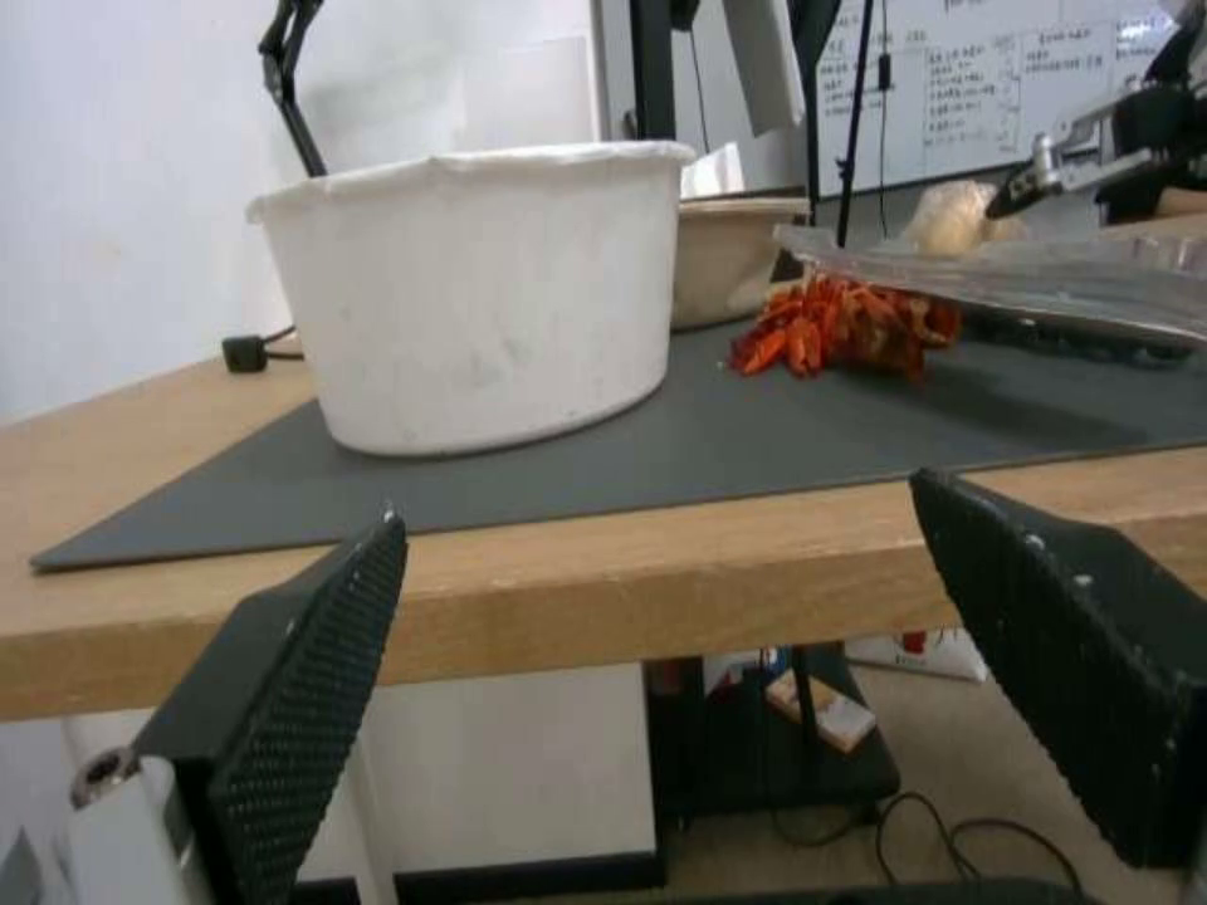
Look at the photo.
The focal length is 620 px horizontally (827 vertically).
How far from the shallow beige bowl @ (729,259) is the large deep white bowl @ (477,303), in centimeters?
Approx. 26.4 centimeters.

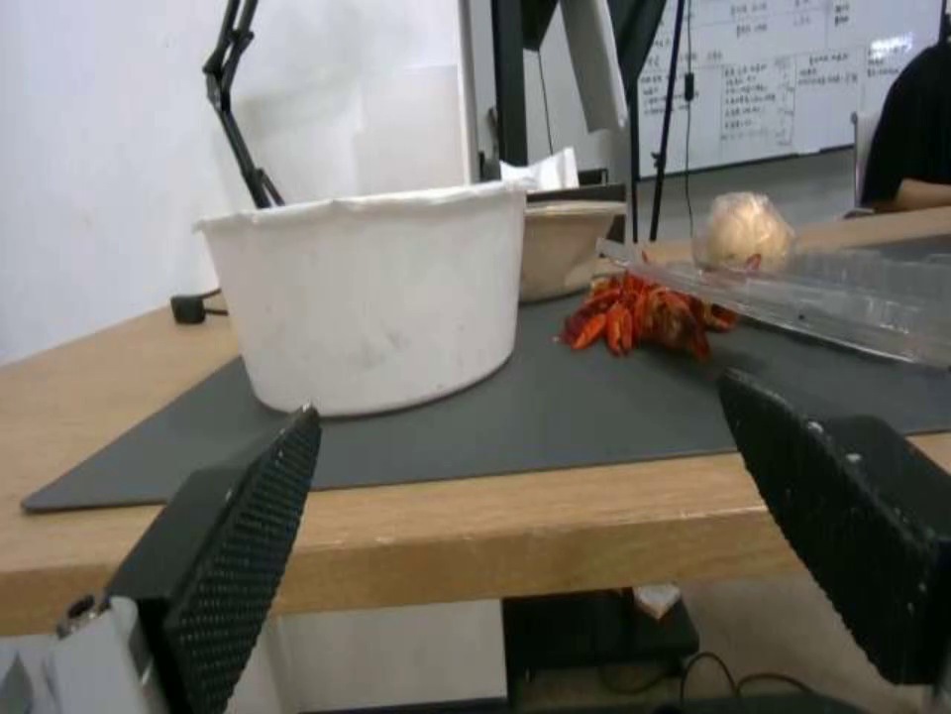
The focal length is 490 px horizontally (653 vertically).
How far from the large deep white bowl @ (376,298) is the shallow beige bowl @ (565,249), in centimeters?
Approx. 26.1 centimeters.

